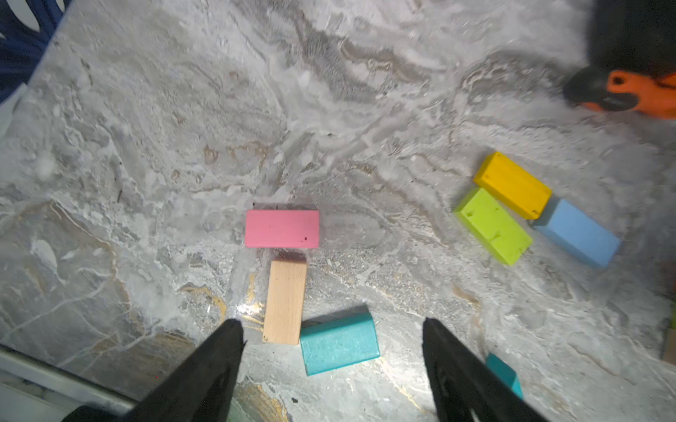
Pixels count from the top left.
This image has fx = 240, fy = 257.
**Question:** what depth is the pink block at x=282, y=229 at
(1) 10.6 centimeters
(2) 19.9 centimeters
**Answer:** 2

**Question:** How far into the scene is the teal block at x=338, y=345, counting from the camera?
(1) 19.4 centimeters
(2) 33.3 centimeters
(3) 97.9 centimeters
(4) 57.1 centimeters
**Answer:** 1

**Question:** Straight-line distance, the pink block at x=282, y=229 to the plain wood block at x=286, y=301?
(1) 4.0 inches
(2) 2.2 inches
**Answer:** 2

